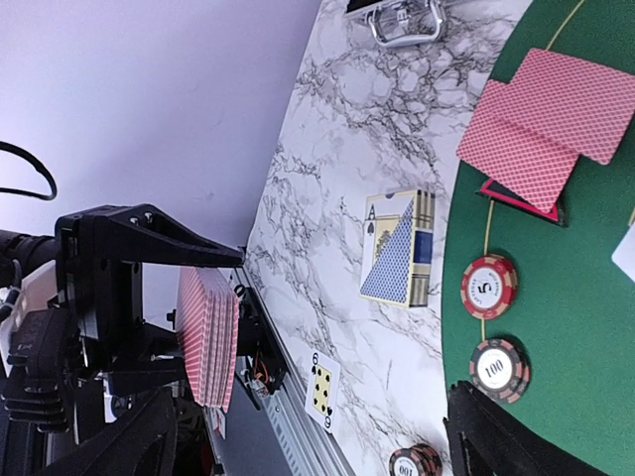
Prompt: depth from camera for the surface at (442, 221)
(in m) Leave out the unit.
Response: 0.249

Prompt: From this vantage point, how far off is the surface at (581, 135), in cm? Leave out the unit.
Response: 14.0

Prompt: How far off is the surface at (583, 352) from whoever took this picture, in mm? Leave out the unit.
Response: 138

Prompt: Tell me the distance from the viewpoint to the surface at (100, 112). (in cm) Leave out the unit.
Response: 46.9

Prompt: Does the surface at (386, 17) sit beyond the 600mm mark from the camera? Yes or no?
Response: no

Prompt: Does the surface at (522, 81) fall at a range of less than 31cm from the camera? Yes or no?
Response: yes

